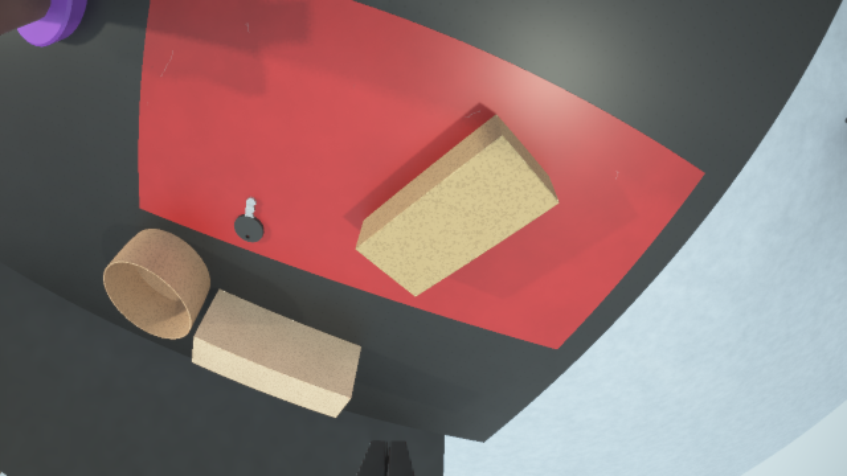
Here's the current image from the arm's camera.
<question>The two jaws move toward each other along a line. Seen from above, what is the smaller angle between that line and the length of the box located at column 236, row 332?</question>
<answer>Around 26 degrees.</answer>
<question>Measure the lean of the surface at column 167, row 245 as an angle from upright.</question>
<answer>Around 4 degrees.</answer>
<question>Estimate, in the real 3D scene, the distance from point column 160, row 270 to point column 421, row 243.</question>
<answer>Around 0.23 meters.</answer>
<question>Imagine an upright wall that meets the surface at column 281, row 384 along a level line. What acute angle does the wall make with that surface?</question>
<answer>Around 90 degrees.</answer>
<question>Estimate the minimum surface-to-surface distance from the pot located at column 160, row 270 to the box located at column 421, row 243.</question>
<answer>Around 0.17 meters.</answer>
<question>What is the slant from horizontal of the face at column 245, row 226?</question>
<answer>Around 0 degrees.</answer>
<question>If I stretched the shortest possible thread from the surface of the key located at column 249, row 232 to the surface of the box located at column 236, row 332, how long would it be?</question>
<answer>Around 0.08 meters.</answer>
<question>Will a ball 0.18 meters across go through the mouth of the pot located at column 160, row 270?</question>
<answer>No.</answer>
